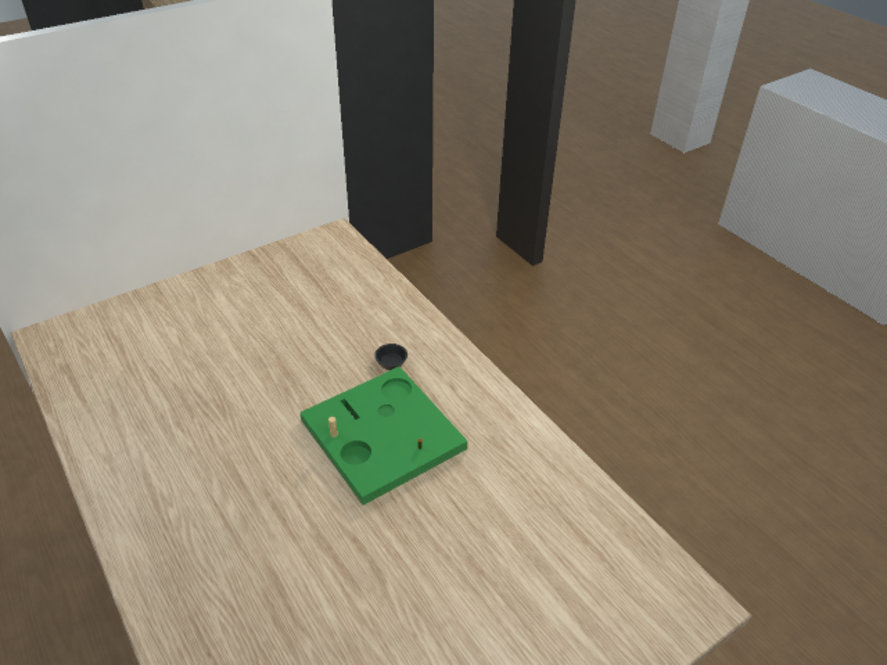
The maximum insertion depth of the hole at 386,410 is 0.3 cm.
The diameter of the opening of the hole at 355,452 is 4.6 cm.
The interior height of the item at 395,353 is 1.3 cm.
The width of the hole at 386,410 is 2.6 cm.
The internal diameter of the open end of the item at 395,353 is 4.8 cm.
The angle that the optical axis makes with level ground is 42 degrees.
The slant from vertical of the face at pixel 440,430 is 90 degrees.
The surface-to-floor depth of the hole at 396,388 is 0.8 cm.
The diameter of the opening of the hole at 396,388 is 4.9 cm.
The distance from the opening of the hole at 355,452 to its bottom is 1.4 cm.
